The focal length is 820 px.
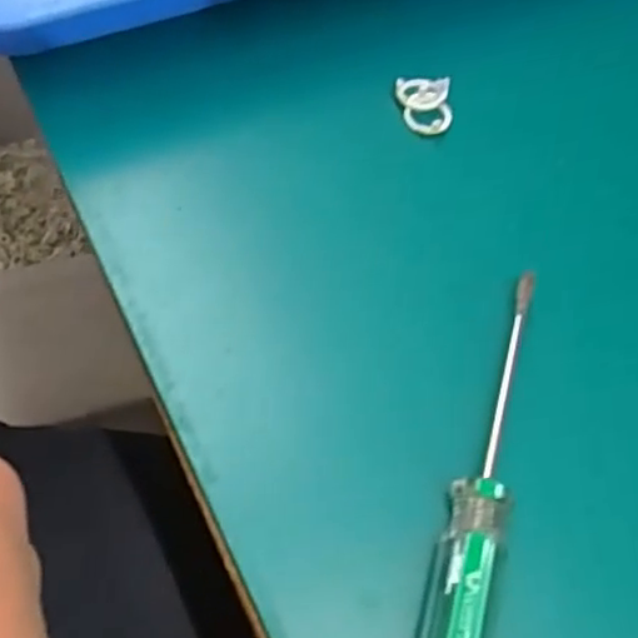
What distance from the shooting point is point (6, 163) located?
100.3 centimetres

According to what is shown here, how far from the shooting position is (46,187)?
3.221 feet

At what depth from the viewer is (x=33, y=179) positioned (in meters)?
0.998

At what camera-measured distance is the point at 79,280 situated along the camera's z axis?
2.027ft
